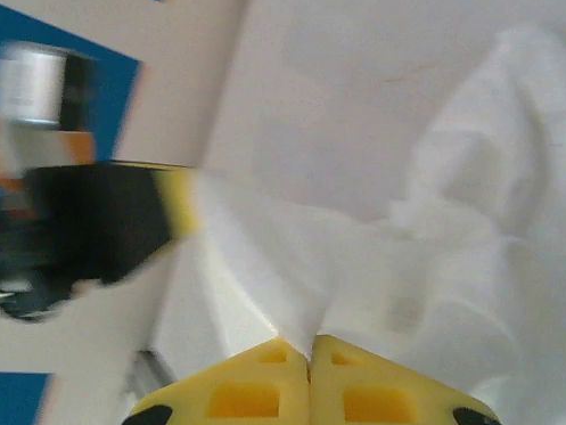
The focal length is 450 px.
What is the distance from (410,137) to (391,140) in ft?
0.073

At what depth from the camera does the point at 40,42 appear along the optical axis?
680 millimetres

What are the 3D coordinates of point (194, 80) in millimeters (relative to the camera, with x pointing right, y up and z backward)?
(-158, 236, -797)

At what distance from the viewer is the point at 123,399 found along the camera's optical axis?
2.610 ft

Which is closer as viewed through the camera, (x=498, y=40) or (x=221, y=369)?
(x=221, y=369)

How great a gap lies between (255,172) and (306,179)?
0.125m

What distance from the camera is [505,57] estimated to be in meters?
0.271

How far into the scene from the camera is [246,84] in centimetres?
68.4

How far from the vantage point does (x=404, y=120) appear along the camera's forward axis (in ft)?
1.229

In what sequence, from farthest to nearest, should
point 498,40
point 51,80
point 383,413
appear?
1. point 498,40
2. point 51,80
3. point 383,413

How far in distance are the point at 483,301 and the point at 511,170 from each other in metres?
0.084

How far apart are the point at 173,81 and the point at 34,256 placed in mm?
632

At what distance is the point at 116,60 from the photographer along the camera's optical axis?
28.91 inches

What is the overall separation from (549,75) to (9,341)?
0.782 meters

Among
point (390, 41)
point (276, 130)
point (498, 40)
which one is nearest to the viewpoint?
point (498, 40)

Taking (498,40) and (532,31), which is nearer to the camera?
(532,31)

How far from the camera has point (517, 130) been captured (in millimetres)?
269

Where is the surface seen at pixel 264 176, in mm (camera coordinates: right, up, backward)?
(-22, 46, -563)

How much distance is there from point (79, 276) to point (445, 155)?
0.235m

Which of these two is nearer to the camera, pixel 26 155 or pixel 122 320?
pixel 26 155

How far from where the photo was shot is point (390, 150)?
381 millimetres

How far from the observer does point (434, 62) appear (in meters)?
0.360

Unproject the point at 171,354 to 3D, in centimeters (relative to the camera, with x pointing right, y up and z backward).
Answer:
(-16.5, -21.1, -68.0)
